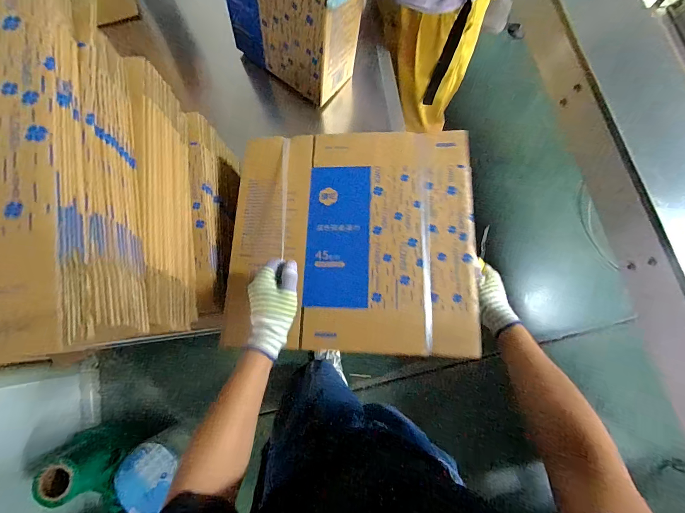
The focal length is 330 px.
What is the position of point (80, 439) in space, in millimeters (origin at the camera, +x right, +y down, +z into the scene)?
(-1068, 748, 1330)

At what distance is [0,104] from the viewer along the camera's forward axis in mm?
283

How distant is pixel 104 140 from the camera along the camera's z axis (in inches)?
15.06

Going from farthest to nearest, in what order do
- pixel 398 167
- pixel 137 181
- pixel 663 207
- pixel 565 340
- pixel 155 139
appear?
1. pixel 565 340
2. pixel 663 207
3. pixel 398 167
4. pixel 155 139
5. pixel 137 181

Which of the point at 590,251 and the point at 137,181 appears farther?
the point at 590,251

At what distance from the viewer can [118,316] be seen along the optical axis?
0.335 m

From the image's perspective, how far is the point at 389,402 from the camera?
20.41 inches

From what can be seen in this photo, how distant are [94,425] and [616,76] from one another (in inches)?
101.33

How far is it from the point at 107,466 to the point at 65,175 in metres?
1.606

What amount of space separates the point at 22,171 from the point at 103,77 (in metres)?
0.215

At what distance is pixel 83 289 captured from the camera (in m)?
0.287

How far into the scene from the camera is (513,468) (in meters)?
0.397

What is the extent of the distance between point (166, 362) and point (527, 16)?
92.10 inches

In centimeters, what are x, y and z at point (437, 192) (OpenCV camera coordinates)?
(16.3, -10.9, 55.5)

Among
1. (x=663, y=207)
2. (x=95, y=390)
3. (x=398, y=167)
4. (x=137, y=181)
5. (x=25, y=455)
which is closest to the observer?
(x=137, y=181)

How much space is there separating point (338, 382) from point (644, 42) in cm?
156.5

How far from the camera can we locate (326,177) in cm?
59.1

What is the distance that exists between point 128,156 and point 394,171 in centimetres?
40.3

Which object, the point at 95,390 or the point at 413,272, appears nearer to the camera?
the point at 413,272

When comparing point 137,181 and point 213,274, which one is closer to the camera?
point 137,181

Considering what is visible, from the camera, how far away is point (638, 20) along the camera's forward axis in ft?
3.795

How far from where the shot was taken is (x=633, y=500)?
0.983 ft

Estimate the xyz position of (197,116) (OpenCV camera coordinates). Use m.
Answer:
(-0.298, -0.289, 0.670)
